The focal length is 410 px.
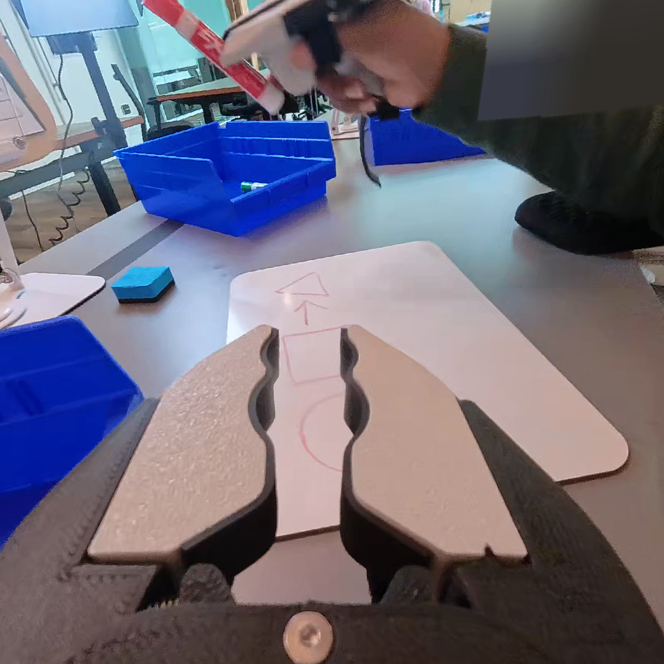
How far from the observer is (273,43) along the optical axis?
315 millimetres

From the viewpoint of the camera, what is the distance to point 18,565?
5.6cm

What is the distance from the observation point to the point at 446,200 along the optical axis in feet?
1.922

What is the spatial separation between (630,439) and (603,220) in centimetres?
27.5

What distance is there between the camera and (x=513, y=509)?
2.76 inches

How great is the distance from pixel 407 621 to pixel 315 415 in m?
0.223

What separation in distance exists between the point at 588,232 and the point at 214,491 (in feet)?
1.489

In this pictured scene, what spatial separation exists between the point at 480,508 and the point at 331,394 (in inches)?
8.64

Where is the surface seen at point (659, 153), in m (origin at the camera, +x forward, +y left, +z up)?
(0.366, -0.269, 0.146)

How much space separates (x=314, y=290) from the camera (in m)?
0.415

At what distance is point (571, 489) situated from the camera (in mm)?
212

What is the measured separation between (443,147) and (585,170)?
0.408 m

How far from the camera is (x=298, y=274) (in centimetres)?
44.8

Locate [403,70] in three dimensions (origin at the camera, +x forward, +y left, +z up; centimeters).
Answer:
(35.4, -5.6, 21.2)

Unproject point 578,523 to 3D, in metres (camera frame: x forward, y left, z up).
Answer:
(0.069, -0.041, -0.032)

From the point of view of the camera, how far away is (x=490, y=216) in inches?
20.51

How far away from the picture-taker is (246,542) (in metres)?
0.068
